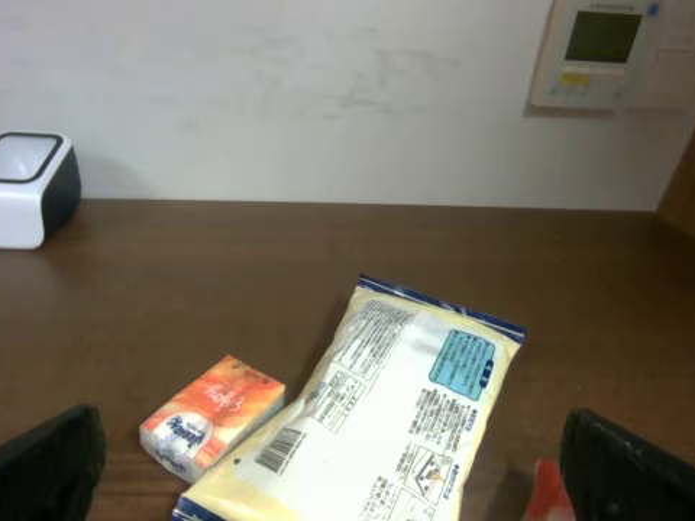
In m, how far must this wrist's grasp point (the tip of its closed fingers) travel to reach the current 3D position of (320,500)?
0.157

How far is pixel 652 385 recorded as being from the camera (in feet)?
1.216

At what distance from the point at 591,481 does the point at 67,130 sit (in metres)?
0.625

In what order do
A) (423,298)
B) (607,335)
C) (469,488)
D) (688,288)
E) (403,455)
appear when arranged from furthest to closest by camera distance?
1. (688,288)
2. (607,335)
3. (423,298)
4. (469,488)
5. (403,455)

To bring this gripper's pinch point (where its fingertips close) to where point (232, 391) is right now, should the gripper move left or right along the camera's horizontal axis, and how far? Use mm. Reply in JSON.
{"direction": "left", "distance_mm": 68}

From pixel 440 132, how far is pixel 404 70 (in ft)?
0.298

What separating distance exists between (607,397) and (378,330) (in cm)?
18.0

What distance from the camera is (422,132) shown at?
594 mm

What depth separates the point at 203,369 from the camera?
34.2cm

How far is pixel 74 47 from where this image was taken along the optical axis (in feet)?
1.646

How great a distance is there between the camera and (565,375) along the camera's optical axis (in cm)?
37.3

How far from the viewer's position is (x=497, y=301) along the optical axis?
1.497 feet

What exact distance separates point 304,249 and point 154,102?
252 mm

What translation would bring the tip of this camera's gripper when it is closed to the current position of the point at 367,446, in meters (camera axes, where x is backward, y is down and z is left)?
(-0.162, 0.067, -0.014)

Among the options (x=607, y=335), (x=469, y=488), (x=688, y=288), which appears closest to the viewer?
(x=469, y=488)

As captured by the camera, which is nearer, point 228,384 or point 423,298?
point 228,384

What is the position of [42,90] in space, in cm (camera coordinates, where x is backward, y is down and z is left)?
(-51.9, -19.4, 34.8)

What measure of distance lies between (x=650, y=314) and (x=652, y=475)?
46.2 cm

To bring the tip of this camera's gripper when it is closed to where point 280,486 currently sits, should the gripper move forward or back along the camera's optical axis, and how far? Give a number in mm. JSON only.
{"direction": "forward", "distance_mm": 137}

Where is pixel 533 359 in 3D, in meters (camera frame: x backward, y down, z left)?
(-0.385, 0.080, -0.150)

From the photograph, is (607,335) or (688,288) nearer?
(607,335)

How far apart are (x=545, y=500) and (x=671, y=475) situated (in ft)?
0.693

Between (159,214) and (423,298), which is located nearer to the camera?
(423,298)

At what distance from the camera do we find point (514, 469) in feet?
0.958

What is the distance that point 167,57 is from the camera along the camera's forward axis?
518mm

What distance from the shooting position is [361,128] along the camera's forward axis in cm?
58.4

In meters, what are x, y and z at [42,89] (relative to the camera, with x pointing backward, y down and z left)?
(-0.518, -0.196, 0.348)
